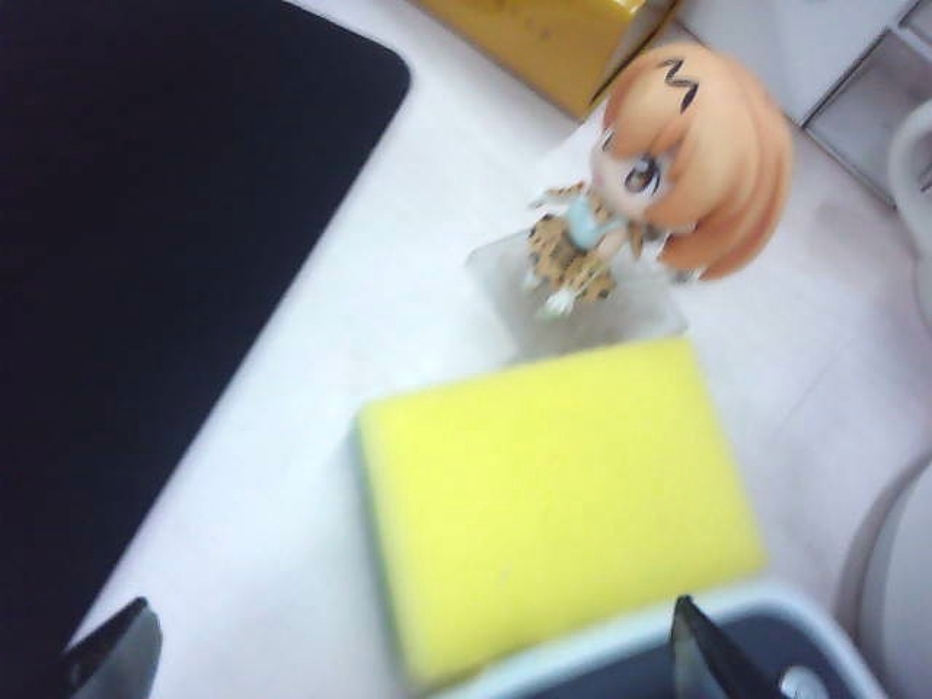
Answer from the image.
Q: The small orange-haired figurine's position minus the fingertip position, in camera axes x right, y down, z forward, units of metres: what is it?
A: (0.058, -0.080, 0.069)
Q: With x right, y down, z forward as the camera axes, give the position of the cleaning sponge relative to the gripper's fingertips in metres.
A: (0.032, 0.006, 0.077)
